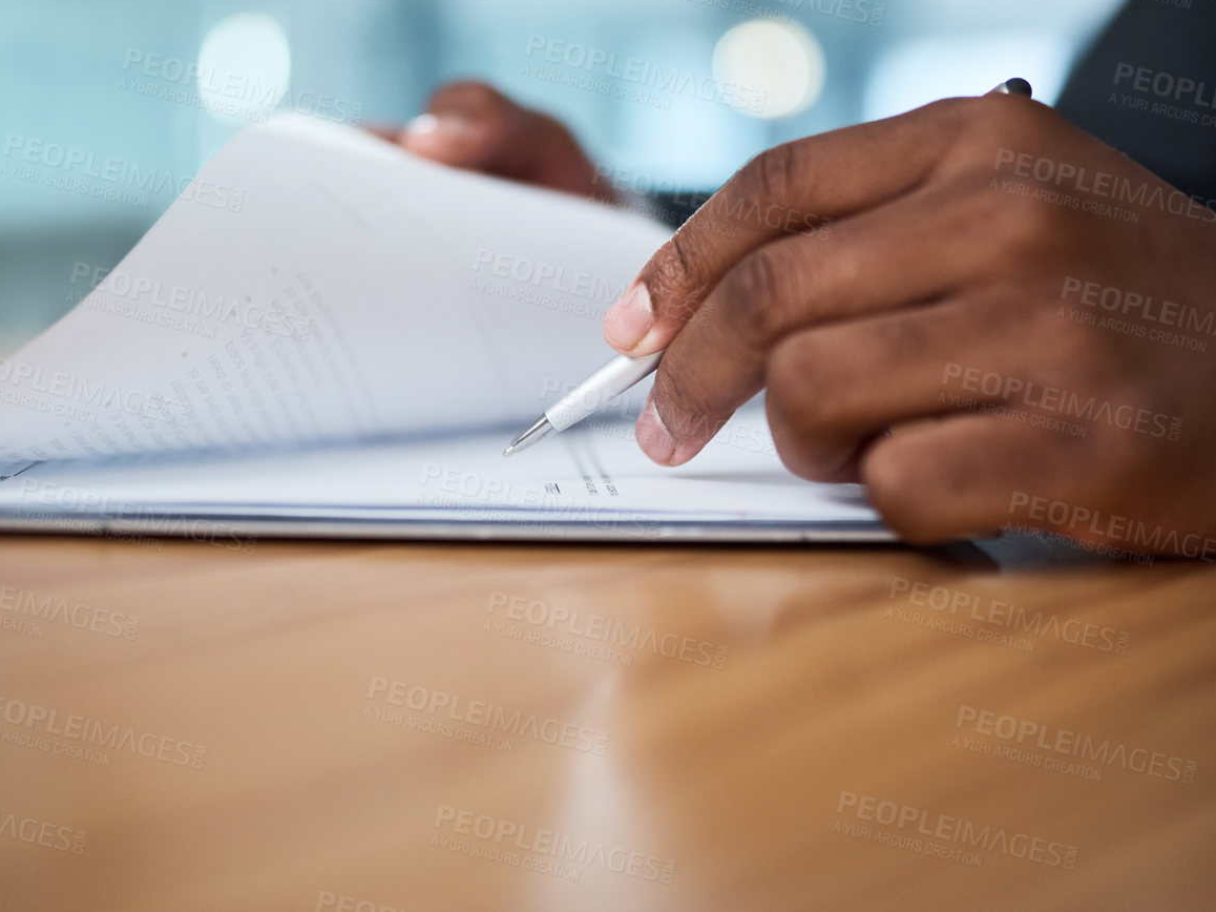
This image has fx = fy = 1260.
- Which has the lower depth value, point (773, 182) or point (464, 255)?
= point (773, 182)
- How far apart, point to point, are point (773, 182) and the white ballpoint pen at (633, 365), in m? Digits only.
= 0.049
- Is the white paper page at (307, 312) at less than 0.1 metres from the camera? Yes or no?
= No.
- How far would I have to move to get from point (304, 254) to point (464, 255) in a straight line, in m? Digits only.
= 0.043
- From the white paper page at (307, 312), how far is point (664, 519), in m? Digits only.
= 0.090
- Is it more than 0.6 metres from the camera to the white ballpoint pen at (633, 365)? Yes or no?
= No.
